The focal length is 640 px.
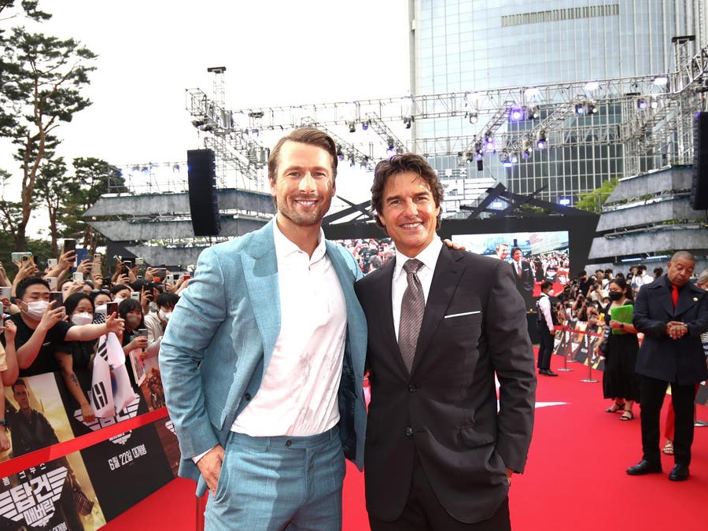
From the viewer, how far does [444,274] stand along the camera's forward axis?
2.19 metres

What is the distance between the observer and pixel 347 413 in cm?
233

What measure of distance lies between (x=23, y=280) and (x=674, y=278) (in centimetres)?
490

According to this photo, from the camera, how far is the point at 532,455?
19.3 ft

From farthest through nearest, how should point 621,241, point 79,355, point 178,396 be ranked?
1. point 621,241
2. point 79,355
3. point 178,396

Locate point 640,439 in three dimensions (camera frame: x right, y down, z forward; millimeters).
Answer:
(2882, 1750, 6523)

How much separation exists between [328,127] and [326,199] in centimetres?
2235

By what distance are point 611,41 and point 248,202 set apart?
55510mm

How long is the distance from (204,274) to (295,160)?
19.1 inches

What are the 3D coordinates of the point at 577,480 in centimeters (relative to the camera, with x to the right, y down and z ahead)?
(177, 170, 512)

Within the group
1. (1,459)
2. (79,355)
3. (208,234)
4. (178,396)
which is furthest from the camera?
(208,234)

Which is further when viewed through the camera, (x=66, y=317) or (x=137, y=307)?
(x=137, y=307)

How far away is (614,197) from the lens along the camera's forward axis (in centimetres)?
2940

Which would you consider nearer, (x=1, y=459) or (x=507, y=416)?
(x=507, y=416)

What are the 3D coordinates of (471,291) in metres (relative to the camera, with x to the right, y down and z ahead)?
(0.39, 0.09, 2.16)

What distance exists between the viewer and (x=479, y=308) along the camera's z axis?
2134mm

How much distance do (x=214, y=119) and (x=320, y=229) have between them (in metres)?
21.7

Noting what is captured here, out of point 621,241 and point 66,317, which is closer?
point 66,317

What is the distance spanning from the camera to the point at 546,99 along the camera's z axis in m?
22.1

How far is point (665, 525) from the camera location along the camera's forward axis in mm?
4088

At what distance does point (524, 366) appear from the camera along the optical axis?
6.96 feet

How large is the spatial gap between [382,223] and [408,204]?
18 centimetres

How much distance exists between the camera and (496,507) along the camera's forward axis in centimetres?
211
